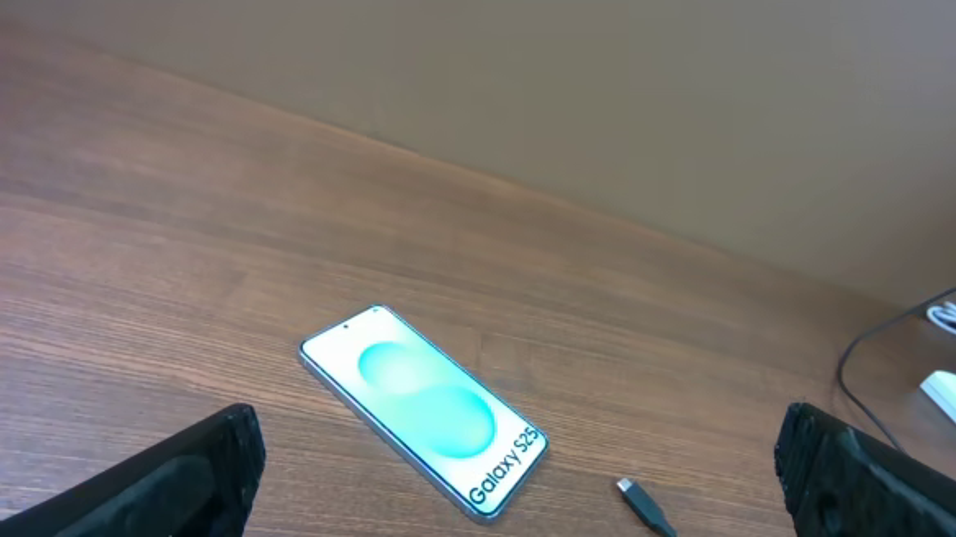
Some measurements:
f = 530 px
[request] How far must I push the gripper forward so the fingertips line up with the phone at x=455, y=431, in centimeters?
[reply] 15.3 cm
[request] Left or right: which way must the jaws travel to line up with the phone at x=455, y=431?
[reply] Left
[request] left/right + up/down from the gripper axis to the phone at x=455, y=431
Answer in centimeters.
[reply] Left: 3.9 cm and down: 15.6 cm
